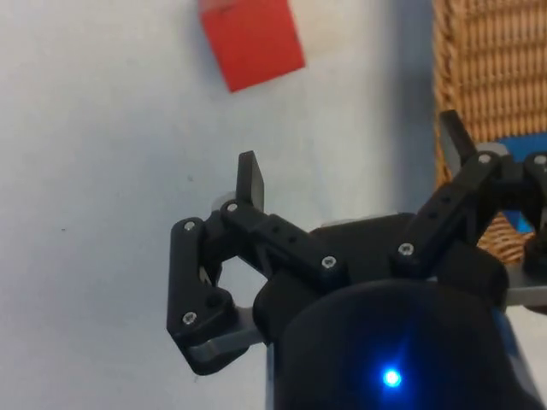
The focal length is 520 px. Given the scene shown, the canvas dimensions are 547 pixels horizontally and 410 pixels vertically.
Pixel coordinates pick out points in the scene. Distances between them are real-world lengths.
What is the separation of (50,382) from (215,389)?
16.9 centimetres

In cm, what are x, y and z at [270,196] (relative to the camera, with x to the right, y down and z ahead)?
(-0.4, -1.4, 42.0)

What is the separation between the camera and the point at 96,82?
35.2 centimetres

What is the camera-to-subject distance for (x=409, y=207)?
0.437 m

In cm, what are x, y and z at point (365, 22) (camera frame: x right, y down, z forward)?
(5.9, -12.6, 34.3)

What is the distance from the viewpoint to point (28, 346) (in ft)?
1.641

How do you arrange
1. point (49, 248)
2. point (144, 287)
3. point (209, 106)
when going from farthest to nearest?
point (144, 287)
point (49, 248)
point (209, 106)

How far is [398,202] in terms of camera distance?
0.434m

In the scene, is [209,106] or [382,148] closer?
[209,106]

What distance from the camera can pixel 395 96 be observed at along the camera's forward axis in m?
0.376

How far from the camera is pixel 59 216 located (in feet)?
1.360

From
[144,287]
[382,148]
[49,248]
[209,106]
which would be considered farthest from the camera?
[144,287]

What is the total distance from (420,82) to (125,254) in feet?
0.896

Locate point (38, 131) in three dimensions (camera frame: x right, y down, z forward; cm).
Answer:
(-16.7, -5.8, 37.0)

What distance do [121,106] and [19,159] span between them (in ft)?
0.291

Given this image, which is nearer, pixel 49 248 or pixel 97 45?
pixel 97 45

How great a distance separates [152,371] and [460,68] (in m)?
0.406

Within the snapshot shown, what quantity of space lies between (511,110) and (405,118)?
0.242ft

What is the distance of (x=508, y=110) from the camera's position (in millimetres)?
376

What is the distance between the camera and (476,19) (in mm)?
336

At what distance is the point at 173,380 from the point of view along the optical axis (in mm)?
552

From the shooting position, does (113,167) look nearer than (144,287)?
Yes

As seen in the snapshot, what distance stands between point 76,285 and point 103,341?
7.6cm
